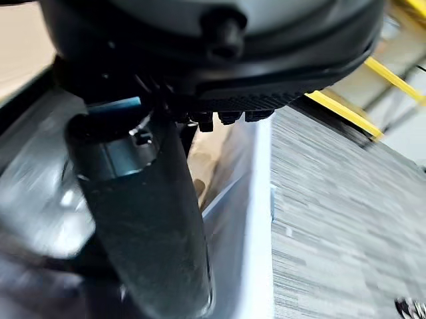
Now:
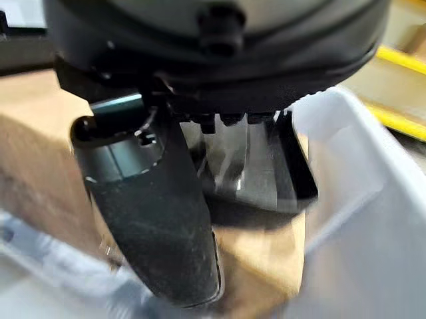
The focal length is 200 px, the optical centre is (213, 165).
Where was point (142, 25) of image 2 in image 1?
on the gripper
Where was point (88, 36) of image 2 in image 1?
on the gripper
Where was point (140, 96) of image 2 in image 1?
moved
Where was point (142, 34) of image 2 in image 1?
on the gripper
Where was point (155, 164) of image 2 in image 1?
on the gripper
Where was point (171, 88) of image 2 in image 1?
on the gripper
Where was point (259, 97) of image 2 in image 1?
on the gripper
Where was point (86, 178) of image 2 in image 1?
on the gripper
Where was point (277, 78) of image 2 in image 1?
on the gripper
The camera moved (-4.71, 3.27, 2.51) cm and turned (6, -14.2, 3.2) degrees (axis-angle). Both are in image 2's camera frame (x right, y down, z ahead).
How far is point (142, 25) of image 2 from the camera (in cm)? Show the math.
In image 1: it moves with the camera, so can't triangulate
Depth ≈ 4.8 cm
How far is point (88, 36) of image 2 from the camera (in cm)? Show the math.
In image 1: it moves with the camera, so can't triangulate
Depth ≈ 5.0 cm
